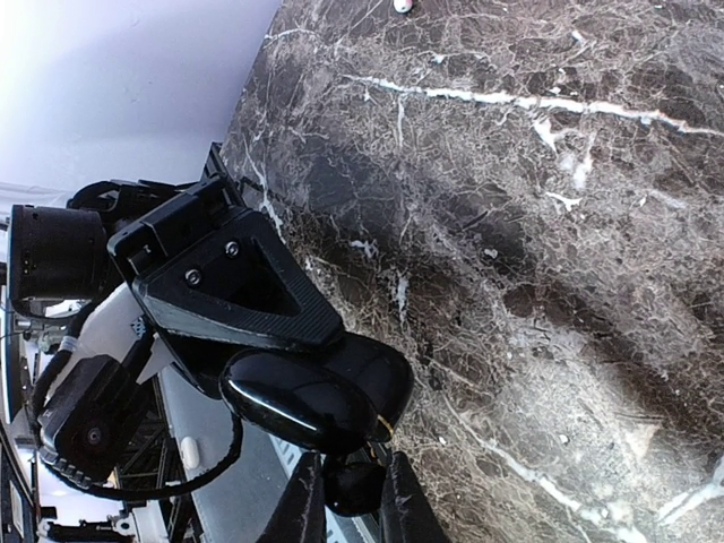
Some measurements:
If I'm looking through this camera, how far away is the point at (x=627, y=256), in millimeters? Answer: 131 mm.
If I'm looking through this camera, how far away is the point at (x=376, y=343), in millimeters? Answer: 130 mm.
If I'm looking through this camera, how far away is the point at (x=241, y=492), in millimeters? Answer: 396 mm.
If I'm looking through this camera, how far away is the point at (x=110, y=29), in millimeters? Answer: 396 mm.
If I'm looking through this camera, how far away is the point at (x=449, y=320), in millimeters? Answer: 202 mm.
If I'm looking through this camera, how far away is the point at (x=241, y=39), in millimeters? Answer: 484 mm.
